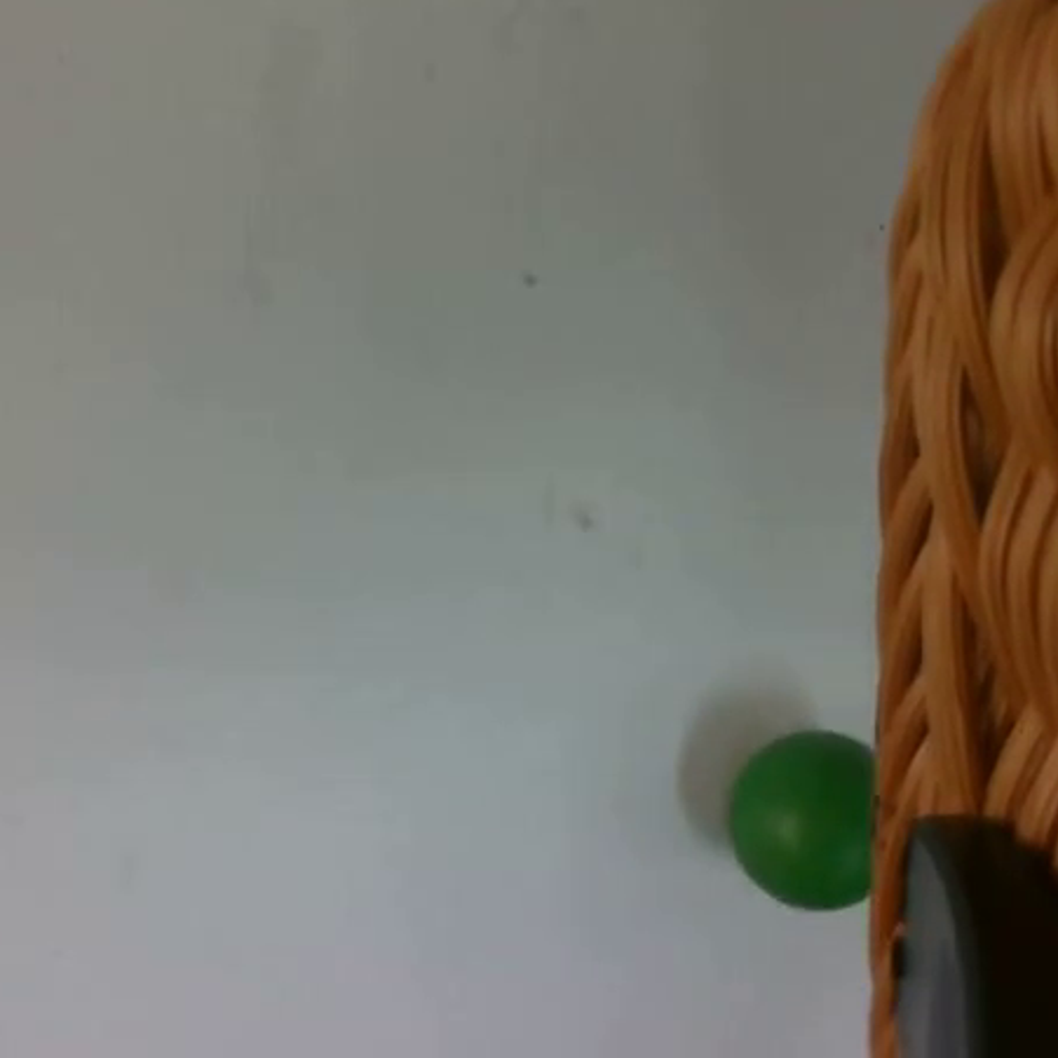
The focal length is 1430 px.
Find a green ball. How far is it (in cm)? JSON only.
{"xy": [801, 798], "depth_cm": 35.0}
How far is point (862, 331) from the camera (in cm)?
37.8
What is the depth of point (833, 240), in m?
0.371
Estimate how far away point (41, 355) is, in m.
0.290
